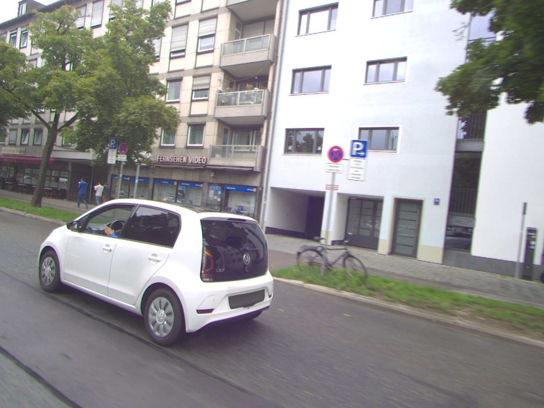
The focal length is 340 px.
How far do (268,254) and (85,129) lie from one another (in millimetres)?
11207

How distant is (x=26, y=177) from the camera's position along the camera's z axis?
106 ft

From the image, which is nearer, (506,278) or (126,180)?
(506,278)

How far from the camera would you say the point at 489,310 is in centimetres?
629

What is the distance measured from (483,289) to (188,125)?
17231 mm

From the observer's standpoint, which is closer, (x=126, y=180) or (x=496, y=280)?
(x=496, y=280)

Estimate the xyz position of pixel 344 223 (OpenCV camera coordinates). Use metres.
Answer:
(3.55, 0.95, 16.39)

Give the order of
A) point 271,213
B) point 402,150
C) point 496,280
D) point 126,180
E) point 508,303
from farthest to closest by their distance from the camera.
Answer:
point 126,180, point 271,213, point 402,150, point 496,280, point 508,303

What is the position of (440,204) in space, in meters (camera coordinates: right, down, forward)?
(6.65, 0.02, 13.02)

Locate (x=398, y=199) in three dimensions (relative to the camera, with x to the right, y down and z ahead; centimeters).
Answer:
(546, -20, 1434)

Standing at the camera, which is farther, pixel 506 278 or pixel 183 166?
pixel 183 166

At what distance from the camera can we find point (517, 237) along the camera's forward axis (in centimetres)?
1198

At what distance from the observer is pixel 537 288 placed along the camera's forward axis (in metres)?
9.54

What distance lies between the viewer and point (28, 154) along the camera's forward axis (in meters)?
30.5

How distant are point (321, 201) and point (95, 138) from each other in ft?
46.7

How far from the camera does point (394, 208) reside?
14.1 m

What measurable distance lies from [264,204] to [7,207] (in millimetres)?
12301

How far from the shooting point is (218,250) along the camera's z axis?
3.32 metres

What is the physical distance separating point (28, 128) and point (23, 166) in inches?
130

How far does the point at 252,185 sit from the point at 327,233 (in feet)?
33.1

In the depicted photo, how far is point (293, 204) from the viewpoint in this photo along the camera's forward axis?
19.4 m

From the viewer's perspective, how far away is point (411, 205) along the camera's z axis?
14.1 m

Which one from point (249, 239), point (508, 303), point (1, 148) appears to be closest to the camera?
point (249, 239)
